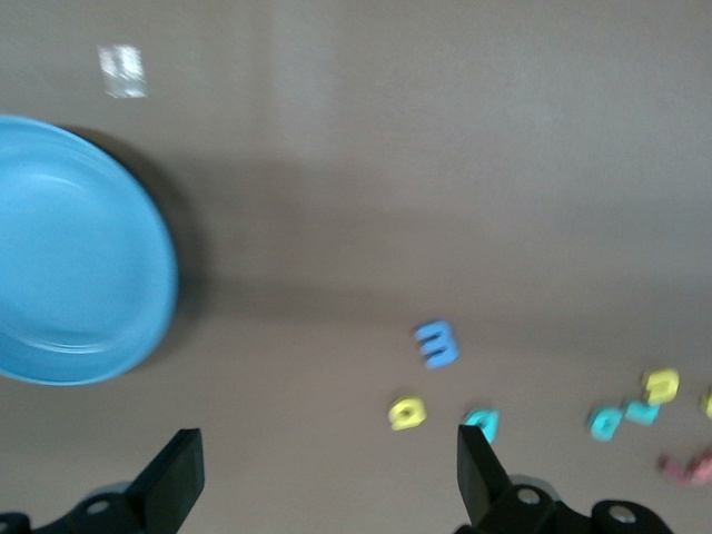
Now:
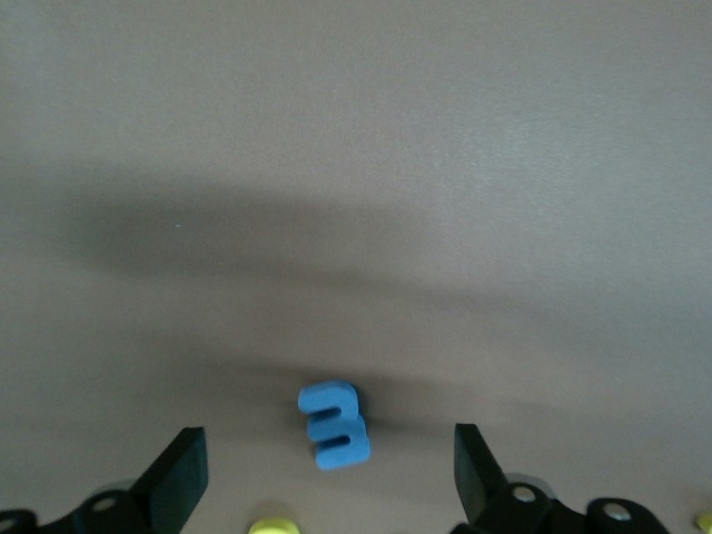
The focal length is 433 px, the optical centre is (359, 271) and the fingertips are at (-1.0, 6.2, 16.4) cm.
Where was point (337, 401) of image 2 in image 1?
[438, 330]
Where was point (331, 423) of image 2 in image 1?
[433, 343]
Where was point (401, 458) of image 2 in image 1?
[473, 358]
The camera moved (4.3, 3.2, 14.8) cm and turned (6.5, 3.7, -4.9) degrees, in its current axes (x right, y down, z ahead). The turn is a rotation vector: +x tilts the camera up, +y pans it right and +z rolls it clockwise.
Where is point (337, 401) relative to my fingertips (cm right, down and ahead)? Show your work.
Same point in image 1: (438, 330)
Lens distortion: small
With the camera's turn undone = (438, 330) rotated by (-6.5, -3.7, 4.9) degrees = (403, 386)
Disparity in x = 403 − 337 = 66 px
Pixels from centre = 403 − 359 = 44 px
Depth = (focal length × move right − pixels from centre × move ahead) / disparity = (433 × 4.3 − 44 × 14.8) / 66 = (1861.9 − 651.2) / 66 = 1210.7 / 66 = 18.3 cm
Right of the camera = (x − centre x) × depth / focal length = (337 − 359) × 18.3 / 433 = -0.9 cm
Down from the camera = (y − centre y) × depth / focal length = (401 − 271) × 18.3 / 433 = 5.5 cm
Offset = (right, down, depth) − fingertips = (-0.9, 5.5, 18.3) − (-1.0, 6.2, 16.4) = (0.1, -0.7, 1.9) cm
Between the fingers? no
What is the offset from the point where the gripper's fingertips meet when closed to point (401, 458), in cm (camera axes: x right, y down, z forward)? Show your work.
Same point in image 1: (473, 358)
Lens distortion: small
With the camera's turn undone = (473, 358) rotated by (-6.5, -3.7, 4.9) degrees = (437, 417)
Disparity in y = 417 − 458 = -41 px
Pixels from centre = 417 − 271 = 146 px
Depth = (focal length × move down − pixels from centre × move ahead) / disparity = (433 × 3.2 − 146 × 14.8) / (-41) = (1385.6 − 2160.8) / (-41) = -775.2 / (-41) = 18.9 cm
Right of the camera = (x − centre x) × depth / focal length = (401 − 359) × 18.9 / 433 = 1.8 cm
Down from the camera = (y − centre y) × depth / focal length = (458 − 271) × 18.9 / 433 = 8.2 cm
Offset = (right, down, depth) − fingertips = (1.8, 8.2, 18.9) − (-1.0, 6.2, 16.4) = (2.8, 2.0, 2.5) cm
Between the fingers? no
